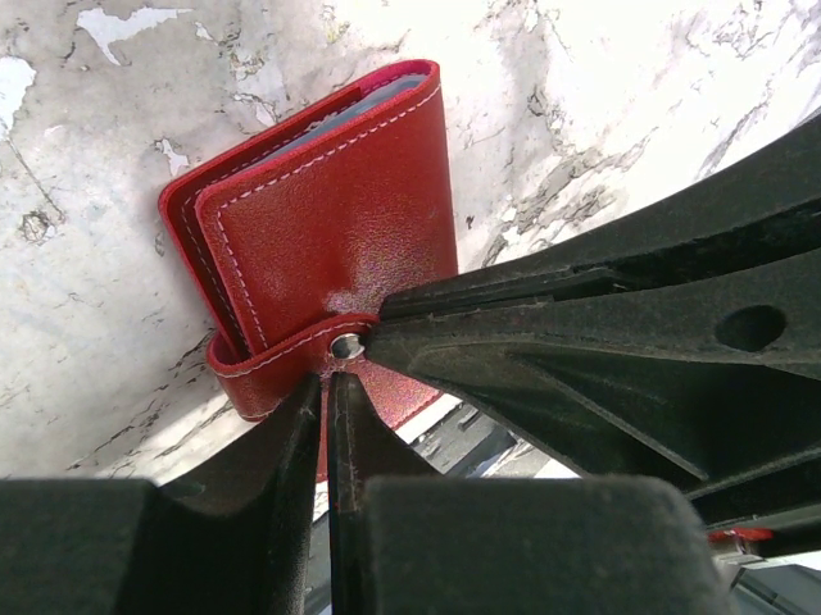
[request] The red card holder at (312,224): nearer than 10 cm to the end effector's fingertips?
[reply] yes
